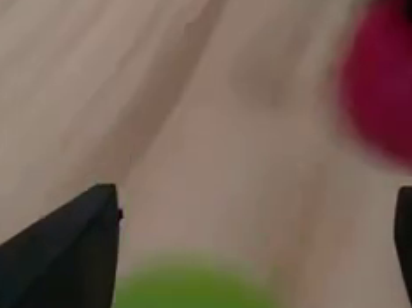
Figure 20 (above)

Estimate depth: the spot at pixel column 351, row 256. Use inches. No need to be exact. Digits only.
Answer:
15
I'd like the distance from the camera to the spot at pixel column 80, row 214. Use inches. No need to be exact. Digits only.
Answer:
4
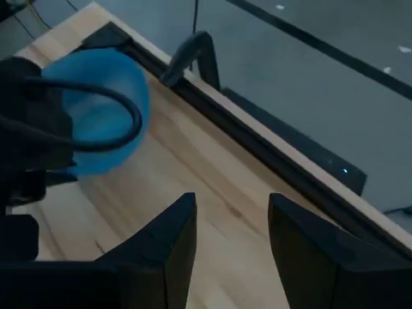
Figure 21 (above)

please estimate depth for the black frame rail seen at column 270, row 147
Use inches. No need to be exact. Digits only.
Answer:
13
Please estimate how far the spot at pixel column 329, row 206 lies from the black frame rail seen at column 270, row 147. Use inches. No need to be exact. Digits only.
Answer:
4
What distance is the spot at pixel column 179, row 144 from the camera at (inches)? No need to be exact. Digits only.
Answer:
14
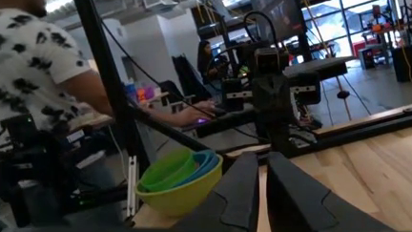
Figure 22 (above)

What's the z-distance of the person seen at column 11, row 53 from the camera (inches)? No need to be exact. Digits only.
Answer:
38
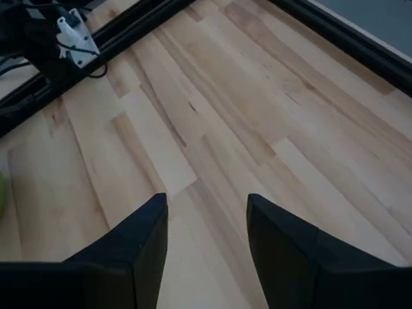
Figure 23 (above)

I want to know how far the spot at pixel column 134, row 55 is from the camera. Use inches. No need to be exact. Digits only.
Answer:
20
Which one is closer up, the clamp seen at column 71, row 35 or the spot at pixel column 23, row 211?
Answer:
spot at pixel column 23, row 211
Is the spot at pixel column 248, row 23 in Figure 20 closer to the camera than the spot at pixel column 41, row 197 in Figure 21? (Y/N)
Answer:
N
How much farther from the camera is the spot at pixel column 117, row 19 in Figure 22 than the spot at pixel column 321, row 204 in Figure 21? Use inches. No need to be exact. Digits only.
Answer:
197
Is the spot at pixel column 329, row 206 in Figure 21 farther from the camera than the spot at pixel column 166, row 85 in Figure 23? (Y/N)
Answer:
N
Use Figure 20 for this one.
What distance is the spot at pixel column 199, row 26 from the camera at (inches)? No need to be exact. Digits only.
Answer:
18
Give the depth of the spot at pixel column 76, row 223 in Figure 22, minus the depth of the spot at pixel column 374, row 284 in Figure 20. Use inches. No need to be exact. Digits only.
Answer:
21
